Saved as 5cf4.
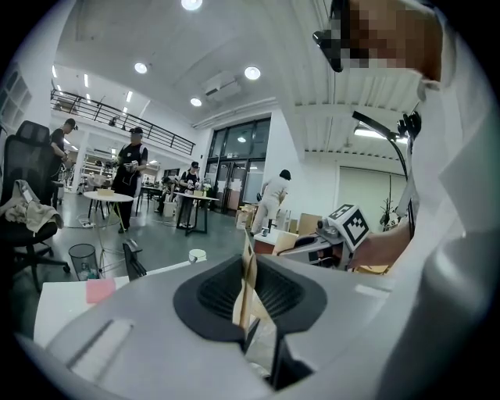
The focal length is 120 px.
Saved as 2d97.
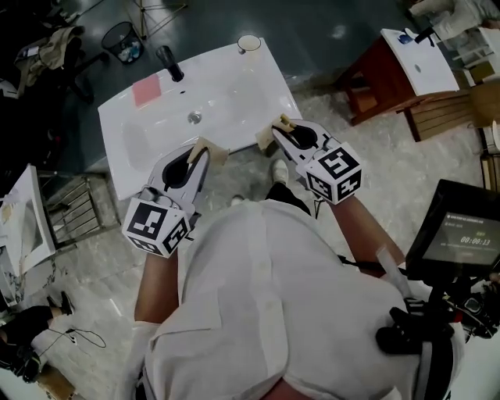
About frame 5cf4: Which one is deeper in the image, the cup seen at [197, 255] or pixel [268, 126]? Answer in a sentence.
Between pixel [268, 126] and the cup seen at [197, 255], the greater distance from the camera belongs to pixel [268, 126].

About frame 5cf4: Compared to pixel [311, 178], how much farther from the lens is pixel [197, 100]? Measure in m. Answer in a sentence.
From the camera, pixel [197, 100] is more distant than pixel [311, 178] by 0.79 meters.

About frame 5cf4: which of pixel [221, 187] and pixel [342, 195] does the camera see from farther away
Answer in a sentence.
Between pixel [221, 187] and pixel [342, 195], the greater distance from the camera belongs to pixel [221, 187].

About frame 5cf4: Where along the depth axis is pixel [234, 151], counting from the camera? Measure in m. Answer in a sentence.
Judging by eye, pixel [234, 151] is 5.35 meters from the camera.

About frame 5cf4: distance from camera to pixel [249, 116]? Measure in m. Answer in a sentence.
The camera sees pixel [249, 116] at a depth of 4.58 meters.

